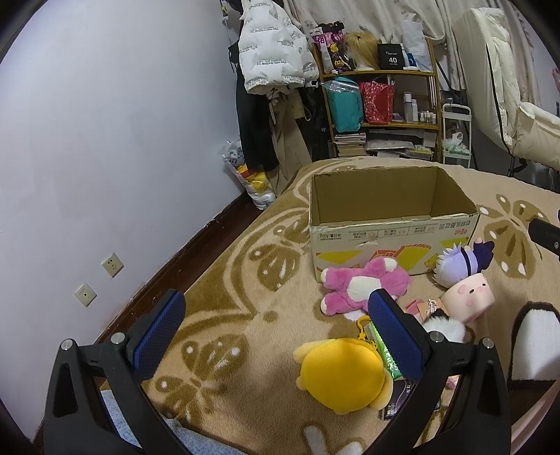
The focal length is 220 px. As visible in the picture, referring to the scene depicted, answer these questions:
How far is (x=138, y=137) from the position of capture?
79.4 cm

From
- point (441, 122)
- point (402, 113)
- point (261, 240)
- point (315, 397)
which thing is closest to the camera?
point (315, 397)

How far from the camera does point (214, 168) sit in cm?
122.3

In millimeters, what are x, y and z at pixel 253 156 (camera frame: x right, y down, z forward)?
(-134, -406, 1177)

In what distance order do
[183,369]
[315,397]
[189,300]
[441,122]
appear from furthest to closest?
[441,122]
[189,300]
[183,369]
[315,397]

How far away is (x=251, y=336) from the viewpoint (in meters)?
0.26

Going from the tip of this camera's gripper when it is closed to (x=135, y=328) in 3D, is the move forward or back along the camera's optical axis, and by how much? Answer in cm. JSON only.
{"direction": "back", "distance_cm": 6.5}

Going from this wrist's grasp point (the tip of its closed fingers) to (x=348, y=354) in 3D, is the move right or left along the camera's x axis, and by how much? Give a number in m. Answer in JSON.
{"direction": "right", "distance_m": 0.071}

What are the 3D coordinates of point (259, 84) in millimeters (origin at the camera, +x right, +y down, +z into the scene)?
(-76, -629, 789)

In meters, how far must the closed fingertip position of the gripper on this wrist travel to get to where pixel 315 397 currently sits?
0.14

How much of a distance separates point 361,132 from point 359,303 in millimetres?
1165

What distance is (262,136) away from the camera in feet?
3.65

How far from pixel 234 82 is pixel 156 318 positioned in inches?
60.28

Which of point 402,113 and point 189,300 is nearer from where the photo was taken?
point 189,300

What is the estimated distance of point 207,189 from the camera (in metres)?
1.21

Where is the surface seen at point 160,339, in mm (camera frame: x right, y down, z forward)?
(-48, 46, 71)

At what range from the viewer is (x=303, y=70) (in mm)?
845

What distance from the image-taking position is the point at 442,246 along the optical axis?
23.3 centimetres

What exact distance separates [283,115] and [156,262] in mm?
1057

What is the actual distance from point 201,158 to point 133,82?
0.60 m

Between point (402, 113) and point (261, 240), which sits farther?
point (402, 113)

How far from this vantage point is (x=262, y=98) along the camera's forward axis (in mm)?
1012

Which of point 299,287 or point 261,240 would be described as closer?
point 299,287

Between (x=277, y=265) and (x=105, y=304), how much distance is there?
36.77 inches

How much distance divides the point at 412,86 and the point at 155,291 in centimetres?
193.3

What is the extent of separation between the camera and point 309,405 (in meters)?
0.17

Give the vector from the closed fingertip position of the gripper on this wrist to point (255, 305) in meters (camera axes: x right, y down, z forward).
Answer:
(-0.033, 0.086, 0.193)
